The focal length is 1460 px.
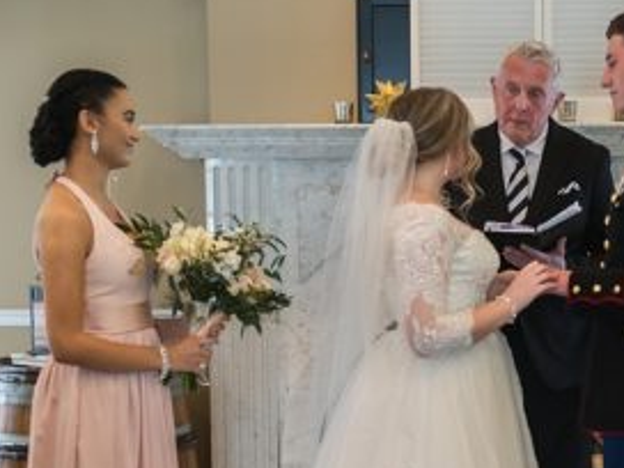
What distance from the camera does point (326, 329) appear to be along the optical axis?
12.3 feet

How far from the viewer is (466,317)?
11.6 ft

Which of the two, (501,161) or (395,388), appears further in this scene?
(501,161)

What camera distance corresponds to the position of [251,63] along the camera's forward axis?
564 cm

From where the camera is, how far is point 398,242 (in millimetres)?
3554

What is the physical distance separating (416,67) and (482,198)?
1.11m

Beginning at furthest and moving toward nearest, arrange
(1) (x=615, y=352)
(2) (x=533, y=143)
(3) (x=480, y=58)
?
(3) (x=480, y=58) → (2) (x=533, y=143) → (1) (x=615, y=352)

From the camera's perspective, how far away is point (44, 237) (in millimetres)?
3634

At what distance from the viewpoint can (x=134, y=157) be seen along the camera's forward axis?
5822 millimetres

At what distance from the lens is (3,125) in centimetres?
589

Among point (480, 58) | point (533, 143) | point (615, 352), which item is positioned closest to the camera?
point (615, 352)

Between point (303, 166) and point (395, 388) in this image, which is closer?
point (395, 388)

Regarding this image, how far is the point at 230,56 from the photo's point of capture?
5647 mm

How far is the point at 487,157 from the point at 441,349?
1.02 metres

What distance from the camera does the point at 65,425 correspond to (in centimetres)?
366

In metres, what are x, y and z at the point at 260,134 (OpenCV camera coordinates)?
(-0.18, -0.35, 5.27)

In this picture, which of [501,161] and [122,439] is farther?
[501,161]

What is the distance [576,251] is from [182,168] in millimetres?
1966

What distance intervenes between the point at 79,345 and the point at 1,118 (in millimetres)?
2464

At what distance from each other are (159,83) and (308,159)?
2.68 ft

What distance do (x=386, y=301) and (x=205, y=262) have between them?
463 mm

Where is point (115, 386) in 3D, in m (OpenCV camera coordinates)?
(-0.48, 0.38, 3.69)

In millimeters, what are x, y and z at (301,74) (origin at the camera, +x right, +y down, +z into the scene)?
(-34, -600, 5617)
